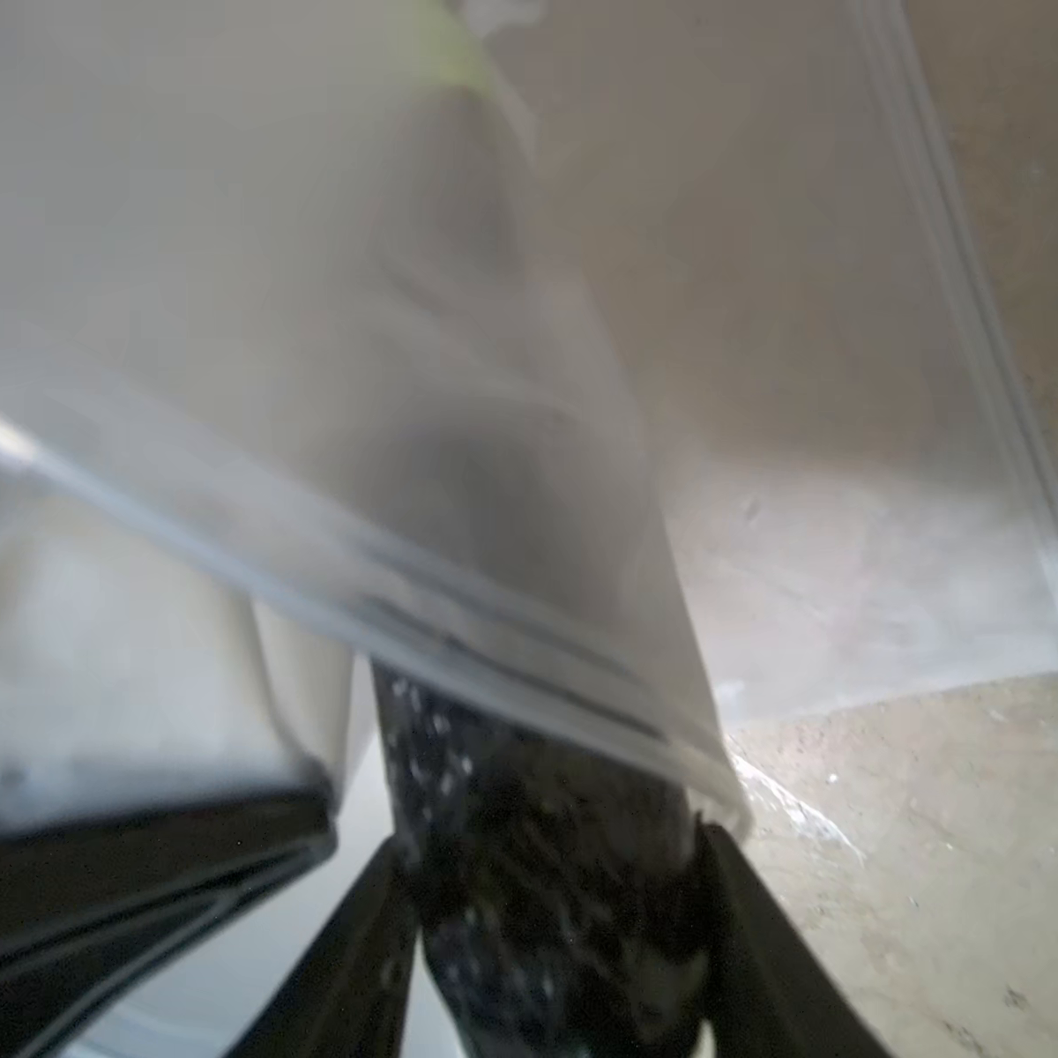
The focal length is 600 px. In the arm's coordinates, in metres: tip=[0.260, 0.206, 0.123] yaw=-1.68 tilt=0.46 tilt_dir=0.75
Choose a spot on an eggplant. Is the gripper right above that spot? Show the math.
Eggplant: pixel (531, 935)
Going straight down, the gripper lands at: (552, 865)
Gap right in the image ≈ 0.004 m
Gap up in the image ≈ 0.008 m, ignoring height (the point only appears below the landing spot because of the viewpoint)
Image right, in the arm's axes = (cos(yaw), sin(yaw)) = (cos(-1.68), sin(-1.68)) = (-0.109, -0.994)
Image up, in the arm's axes = (-sin(yaw), cos(yaw)) = (0.994, -0.109)
Move = gap right × image right + gap up × image up = 0.004 × (-0.109, -0.994) + 0.008 × (0.994, -0.109) = (0.008, -0.005) m
Target = tip + move = (0.260, 0.206) + (0.008, -0.005) = (0.268, 0.201) m
Distance to move = √(0.008² + (-0.005)²) = 0.009 m
Lined up (within 0.02 m)? 0.009 < 0.02, so yes
